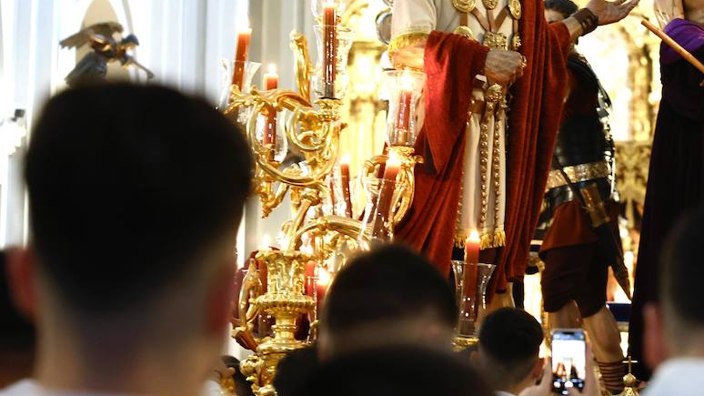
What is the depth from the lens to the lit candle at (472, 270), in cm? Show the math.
Edge pixels: (473, 229), (475, 322)
Physical size across the line of sight: about 33.1 cm
Apparent size = sqrt((475 - 473)^2 + (322 - 229)^2) = 93 px
Focal length: about 1890 px
Depth = focal length * physical size / apparent size = 1890 * 33.1 / 93 = 672.7 cm
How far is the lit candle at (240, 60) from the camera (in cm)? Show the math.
Edge pixels: (244, 28), (236, 90)
Physical size across the line of sight: about 23.2 cm
Apparent size = sqrt((244 - 236)^2 + (90 - 28)^2) = 63 px
Depth = focal length * physical size / apparent size = 1890 * 23.2 / 63 = 696.0 cm
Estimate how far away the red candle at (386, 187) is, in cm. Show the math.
Edge pixels: (393, 154), (381, 226)
Physical size across the line of sight: about 26.9 cm
Apparent size = sqrt((393 - 381)^2 + (226 - 154)^2) = 73 px
Depth = focal length * physical size / apparent size = 1890 * 26.9 / 73 = 696.5 cm
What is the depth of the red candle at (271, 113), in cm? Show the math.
Edge pixels: (271, 64), (270, 147)
Physical size across the line of sight: about 31.0 cm
Apparent size = sqrt((271 - 270)^2 + (147 - 64)^2) = 83 px
Depth = focal length * physical size / apparent size = 1890 * 31.0 / 83 = 705.9 cm
